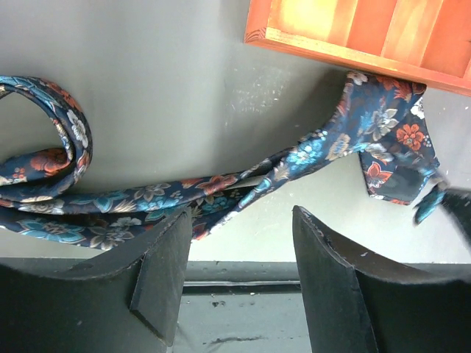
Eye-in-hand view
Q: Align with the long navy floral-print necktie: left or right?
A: right
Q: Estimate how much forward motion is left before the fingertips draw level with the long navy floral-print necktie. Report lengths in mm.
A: roughly 111 millimeters
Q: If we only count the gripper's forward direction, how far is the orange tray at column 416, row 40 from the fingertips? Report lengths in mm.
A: roughly 178 millimeters
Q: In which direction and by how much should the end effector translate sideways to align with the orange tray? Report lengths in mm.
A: 156 millimeters to the right
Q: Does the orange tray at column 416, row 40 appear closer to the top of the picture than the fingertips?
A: yes
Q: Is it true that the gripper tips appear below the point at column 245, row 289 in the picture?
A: no
